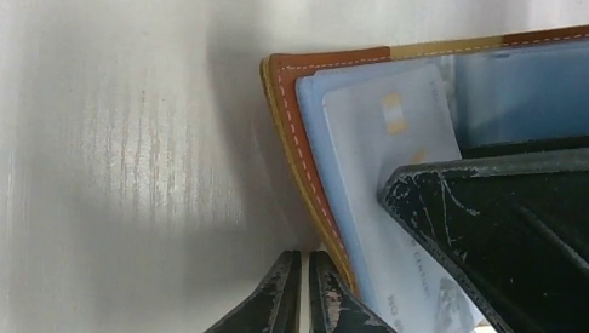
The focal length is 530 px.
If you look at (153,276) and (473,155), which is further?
(473,155)

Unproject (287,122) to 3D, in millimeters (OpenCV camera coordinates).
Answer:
(-1, -10, 124)

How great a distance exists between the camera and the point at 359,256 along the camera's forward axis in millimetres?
132

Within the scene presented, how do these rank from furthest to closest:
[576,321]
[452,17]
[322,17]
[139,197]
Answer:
1. [452,17]
2. [322,17]
3. [139,197]
4. [576,321]

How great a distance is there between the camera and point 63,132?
0.12 meters

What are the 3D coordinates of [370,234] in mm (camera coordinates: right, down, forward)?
(20, 18, 135)

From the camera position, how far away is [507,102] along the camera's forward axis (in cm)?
16.0

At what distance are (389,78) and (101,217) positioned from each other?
0.272 ft

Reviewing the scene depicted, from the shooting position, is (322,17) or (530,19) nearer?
(322,17)

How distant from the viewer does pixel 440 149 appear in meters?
0.16

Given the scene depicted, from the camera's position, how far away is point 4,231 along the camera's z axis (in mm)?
112

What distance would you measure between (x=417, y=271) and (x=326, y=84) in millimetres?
59

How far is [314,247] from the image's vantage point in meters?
0.15

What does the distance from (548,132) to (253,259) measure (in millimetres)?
96

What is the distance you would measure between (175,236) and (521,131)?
108 mm

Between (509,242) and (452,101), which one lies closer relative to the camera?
(509,242)

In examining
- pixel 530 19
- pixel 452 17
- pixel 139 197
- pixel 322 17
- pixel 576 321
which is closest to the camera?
pixel 576 321

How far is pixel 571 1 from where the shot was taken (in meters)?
0.21

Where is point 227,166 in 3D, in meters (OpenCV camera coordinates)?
(-0.017, 0.000, 0.137)

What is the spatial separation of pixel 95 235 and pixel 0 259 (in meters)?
0.02

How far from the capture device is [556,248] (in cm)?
10.8

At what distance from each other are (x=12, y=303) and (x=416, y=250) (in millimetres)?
102

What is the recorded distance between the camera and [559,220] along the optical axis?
0.354 ft
